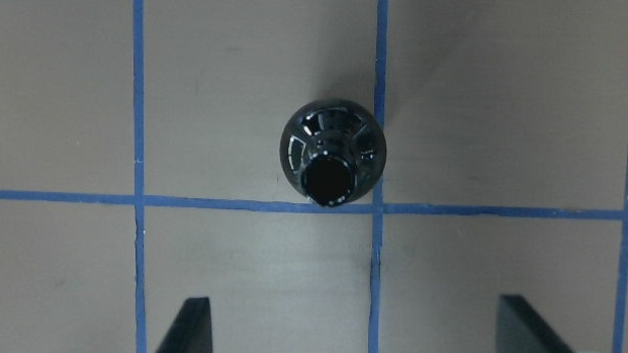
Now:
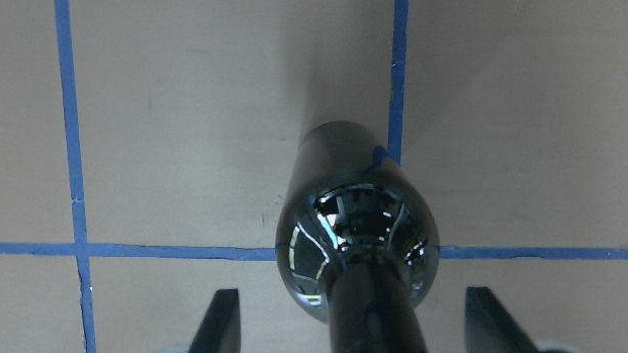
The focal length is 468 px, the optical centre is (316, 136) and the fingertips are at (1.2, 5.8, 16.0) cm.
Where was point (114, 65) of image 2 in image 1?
[172, 59]
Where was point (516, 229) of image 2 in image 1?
[477, 190]
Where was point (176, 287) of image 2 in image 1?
[209, 233]
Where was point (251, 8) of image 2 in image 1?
[272, 18]
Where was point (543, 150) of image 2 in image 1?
[495, 126]
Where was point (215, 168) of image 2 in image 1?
[243, 137]
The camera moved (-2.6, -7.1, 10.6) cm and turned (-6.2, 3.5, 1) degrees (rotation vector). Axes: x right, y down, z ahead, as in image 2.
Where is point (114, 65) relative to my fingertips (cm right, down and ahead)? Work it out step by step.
In image 1: (172, 59)
Lens distortion: small
Corrected for the turn = (172, 59) rotated by (6.2, -3.5, -1) degrees = (134, 6)
Disparity in y = 6 - 65 = -59 px
Pixels from centre = 6 - 136 = -130 px
Depth = (focal length * move down - pixels from centre * move ahead) / disparity = (468 * (-7.1) - (-130) * 10.6) / (-59) = (-3322.8 - (-1378)) / (-59) = -1944.8 / (-59) = 33.0 cm
Right of the camera = (x - centre x) * depth / focal length = (114 - 316) * 33.0 / 468 = -14.2 cm
Down from the camera = (y - centre y) * depth / focal length = (65 - 136) * 33.0 / 468 = -5.0 cm
From the fingertips = (right, down, depth) - fingertips = (-14.2, -5.0, 33.0) - (1.2, 5.8, 16.0) = (-15.4, -10.8, 17.0) cm
Between the fingers? no
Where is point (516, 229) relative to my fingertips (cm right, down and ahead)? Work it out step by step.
In image 1: (477, 190)
Lens distortion: small
Corrected for the turn = (477, 190) rotated by (6.2, -3.5, -1) degrees = (445, 136)
Disparity in y = 136 - 229 = -93 px
Pixels from centre = 136 - 136 = 0 px
Depth = (focal length * move down - pixels from centre * move ahead) / disparity = (468 * (-7.1) - 0 * 10.6) / (-93) = (-3322.8 - 0) / (-93) = -3322.8 / (-93) = 35.7 cm
Right of the camera = (x - centre x) * depth / focal length = (516 - 316) * 35.7 / 468 = 15.3 cm
Down from the camera = (y - centre y) * depth / focal length = (229 - 136) * 35.7 / 468 = 7.1 cm
From the fingertips = (right, down, depth) - fingertips = (15.3, 7.1, 35.7) - (1.2, 5.8, 16.0) = (14.1, 1.3, 19.7) cm
Between the fingers? no
